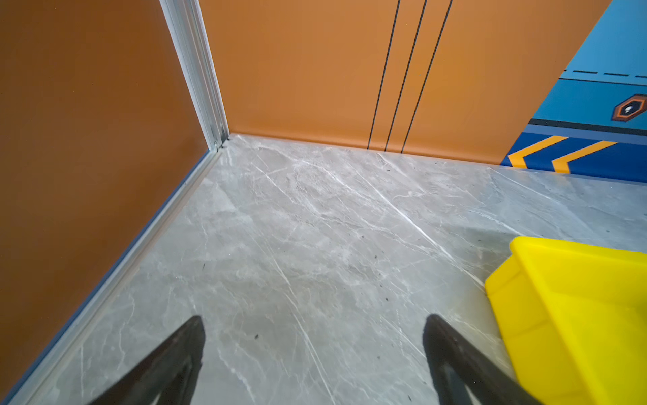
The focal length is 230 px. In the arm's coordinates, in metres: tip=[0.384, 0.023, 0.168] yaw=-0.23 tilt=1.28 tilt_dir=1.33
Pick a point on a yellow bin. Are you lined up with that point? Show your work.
Yellow bin: at (567, 291)
Where the gripper would land if lowered vertically: (307, 397)
Error right in the picture ≈ 0.298 m
Error up in the picture ≈ 0.085 m
Picture right, in the arm's axes = (cos(yaw), sin(yaw)) = (cos(-0.23), sin(-0.23)) = (0.974, -0.228)
Picture up, in the arm's axes = (-sin(yaw), cos(yaw)) = (0.228, 0.974)
Move = error right × picture right + error up × picture up = 0.298 × (0.974, -0.228) + 0.085 × (0.228, 0.974) = (0.310, 0.015) m
Goal = tip + move = (0.384, 0.023) + (0.310, 0.015) = (0.694, 0.038) m
Distance to move = √(0.310² + 0.015²) = 0.310 m
Lined up (within 0.02 m)? 0.310 ≥ 0.02, so no
